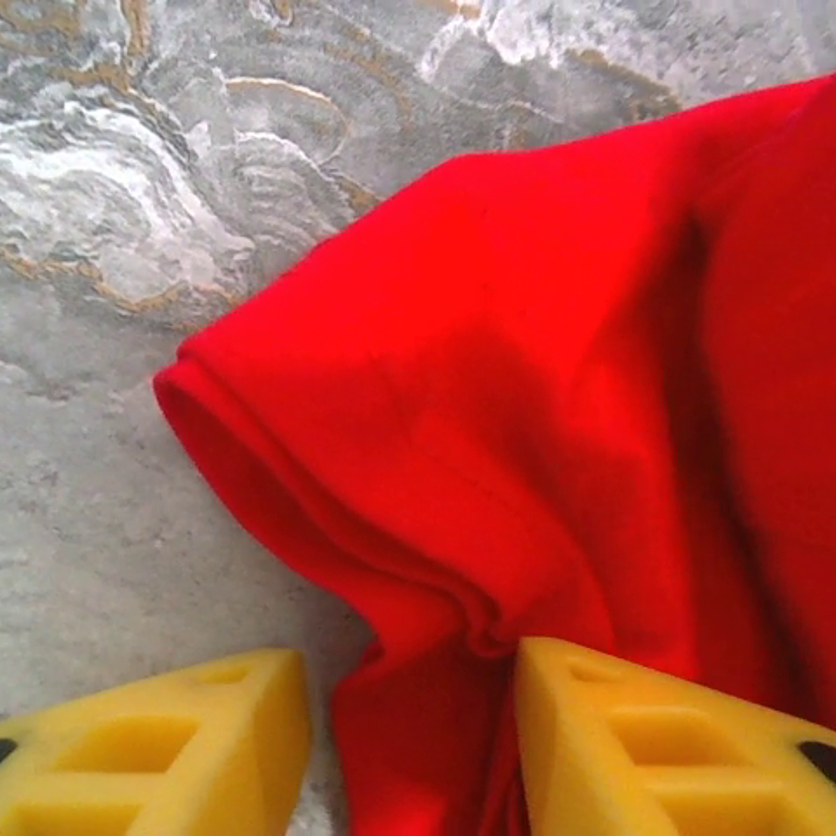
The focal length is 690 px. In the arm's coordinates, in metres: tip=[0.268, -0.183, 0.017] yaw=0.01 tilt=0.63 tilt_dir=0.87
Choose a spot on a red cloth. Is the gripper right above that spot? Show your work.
Red cloth: pixel (603, 392)
Going straight down, the gripper lands at: (403, 676)
Error right in the picture ≈ 0.024 m
Error up in the picture ≈ 0.039 m
Picture right, in the arm's axes = (cos(yaw), sin(yaw)) = (cos(0.01), sin(0.01)) = (1.000, 0.010)
Picture up, in the arm's axes = (-sin(yaw), cos(yaw)) = (-0.010, 1.000)
Move = error right * picture right + error up * picture up = 0.024 * (1.000, 0.010) + 0.039 * (-0.010, 1.000) = (0.024, 0.039) m
New position = tip + move = (0.268, -0.183) + (0.024, 0.039) = (0.292, -0.144) m
Distance to move = sqrt(0.024^2 + 0.039^2) = 0.046 m
Lined up (within 0.02 m)? 0.046 >= 0.02, so no
